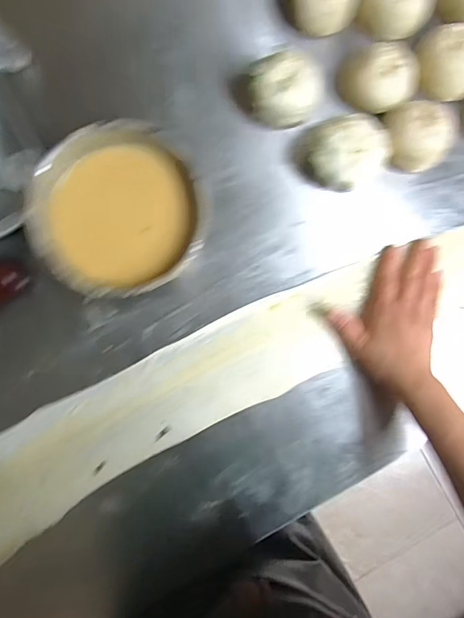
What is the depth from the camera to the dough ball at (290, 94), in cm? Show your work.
Edges: (285, 49), (285, 128)
Actual span across the view ≈ 8.9 cm
Apparent span = 128 - 49 = 79 px
Focal length ≈ 390 px
Distance = focal length × actual span / apparent span = 390 × 8.9 / 79 = 43.9 cm
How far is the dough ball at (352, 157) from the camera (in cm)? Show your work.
Edges: (302, 151), (391, 151)
Actual span across the view ≈ 10.0 cm
Apparent span = 391 - 302 = 89 px
Distance = focal length × actual span / apparent span = 390 × 10.0 / 89 = 43.8 cm
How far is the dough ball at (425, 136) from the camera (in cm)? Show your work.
Edges: (383, 123), (458, 123)
Actual span across the view ≈ 8.6 cm
Apparent span = 458 - 383 = 75 px
Distance = focal length × actual span / apparent span = 390 × 8.6 / 75 = 44.7 cm
